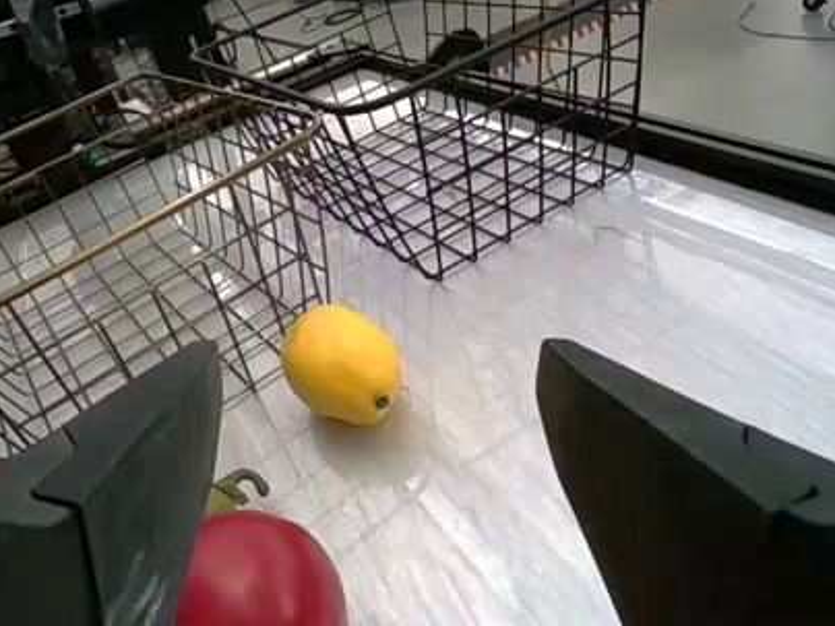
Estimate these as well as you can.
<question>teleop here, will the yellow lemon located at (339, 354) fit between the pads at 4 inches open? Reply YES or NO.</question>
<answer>YES</answer>
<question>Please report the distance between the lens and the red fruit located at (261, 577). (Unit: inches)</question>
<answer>7.6 inches or so.</answer>
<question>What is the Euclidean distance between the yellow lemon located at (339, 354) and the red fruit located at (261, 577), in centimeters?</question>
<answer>It comes to 12.2 centimeters.</answer>
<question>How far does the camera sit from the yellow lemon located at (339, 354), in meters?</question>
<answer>The depth is 0.302 meters.</answer>
